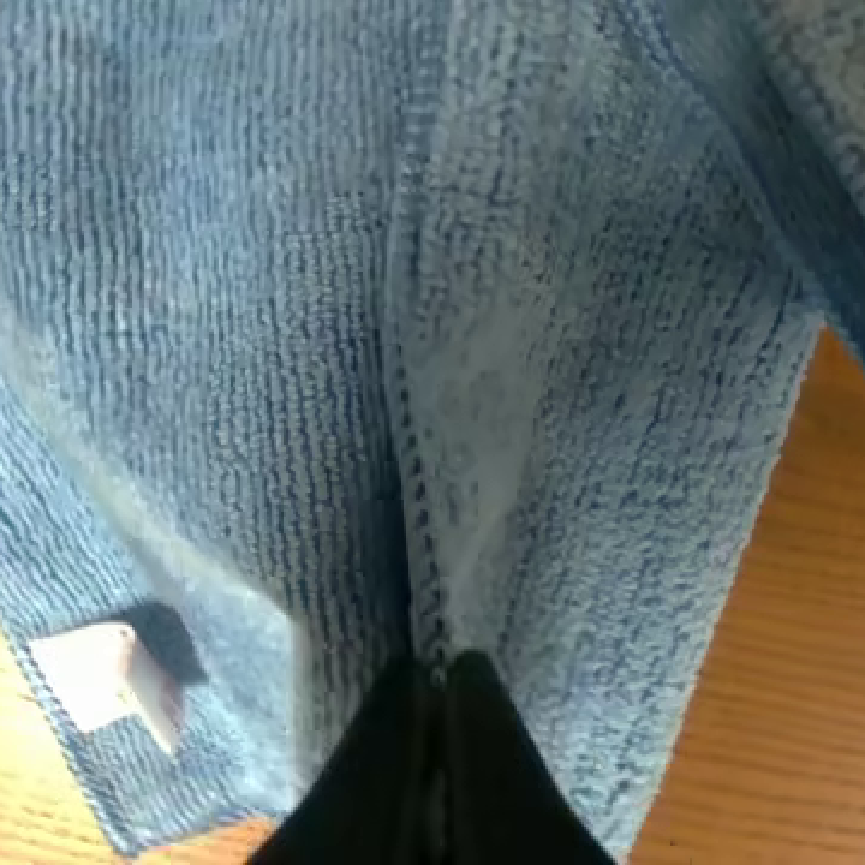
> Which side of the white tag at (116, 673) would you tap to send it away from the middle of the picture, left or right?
Right
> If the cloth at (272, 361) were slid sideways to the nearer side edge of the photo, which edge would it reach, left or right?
Left
